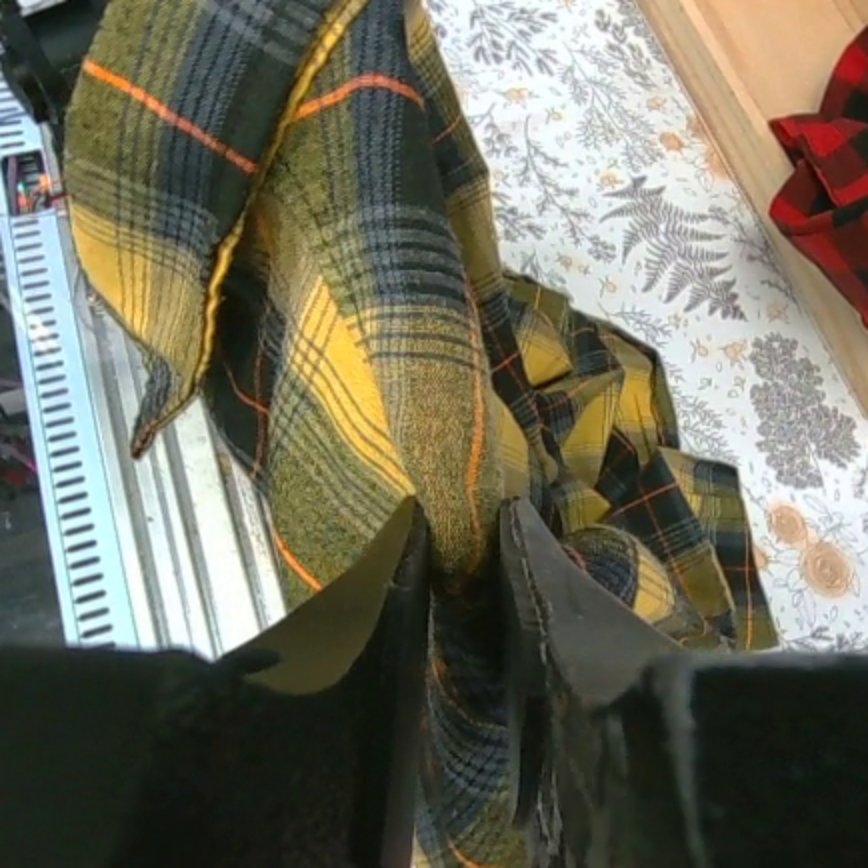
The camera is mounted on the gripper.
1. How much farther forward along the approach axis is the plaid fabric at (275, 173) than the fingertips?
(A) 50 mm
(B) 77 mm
(A) 50 mm
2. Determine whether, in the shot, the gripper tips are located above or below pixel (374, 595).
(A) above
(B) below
(A) above
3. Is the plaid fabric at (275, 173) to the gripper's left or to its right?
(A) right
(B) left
(B) left
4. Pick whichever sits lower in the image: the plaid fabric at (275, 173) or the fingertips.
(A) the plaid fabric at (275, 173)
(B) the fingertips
(B) the fingertips
